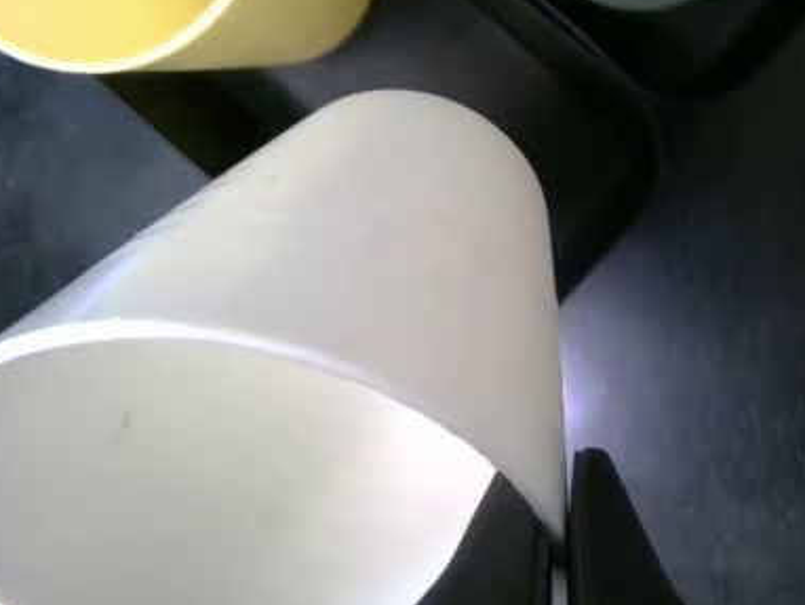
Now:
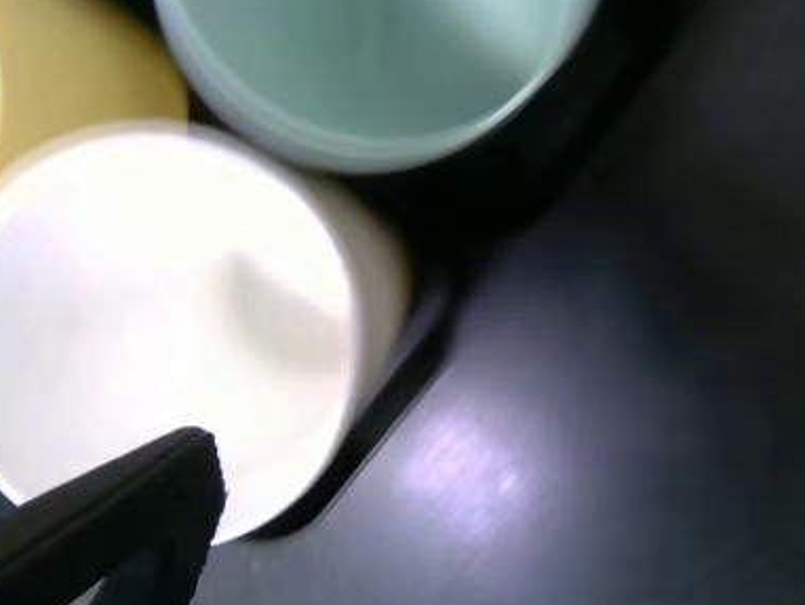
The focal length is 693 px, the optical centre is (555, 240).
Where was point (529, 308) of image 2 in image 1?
[714, 180]
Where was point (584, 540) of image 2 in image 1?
[742, 421]
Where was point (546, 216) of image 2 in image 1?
[745, 82]
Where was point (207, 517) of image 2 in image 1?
on the gripper
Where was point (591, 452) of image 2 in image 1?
[759, 333]
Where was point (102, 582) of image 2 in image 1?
on the gripper
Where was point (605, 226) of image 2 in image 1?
out of view
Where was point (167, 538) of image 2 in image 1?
on the gripper
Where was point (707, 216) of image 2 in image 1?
out of view
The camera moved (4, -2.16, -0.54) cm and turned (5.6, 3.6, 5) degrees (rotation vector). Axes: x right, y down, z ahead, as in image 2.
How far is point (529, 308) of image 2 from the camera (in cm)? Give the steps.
Match in image 1: (714, 180)
Lens distortion: small
Corrected for the turn = (714, 180) rotated by (-5.6, -3.6, -5) degrees = (665, 237)
Shift in x = 665 - 529 = 136 px
Pixels from centre = 665 - 555 = 110 px
Depth = (focal length * move right - pixels from centre * move ahead) / shift = (693 * 4 - 110 * (-0.54)) / 136 = (2772 - (-59.4)) / 136 = 2831.4 / 136 = 20.8 cm
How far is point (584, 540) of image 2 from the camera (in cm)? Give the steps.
Match in image 1: (742, 421)
Lens distortion: small
Corrected for the turn = (742, 421) rotated by (-5.6, -3.6, -5) degrees = (719, 476)
Shift in x = 719 - 584 = 135 px
Pixels from centre = 719 - 555 = 164 px
Depth = (focal length * move right - pixels from centre * move ahead) / shift = (693 * 4 - 164 * (-0.54)) / 135 = (2772 - (-88.56)) / 135 = 2860.56 / 135 = 21.2 cm
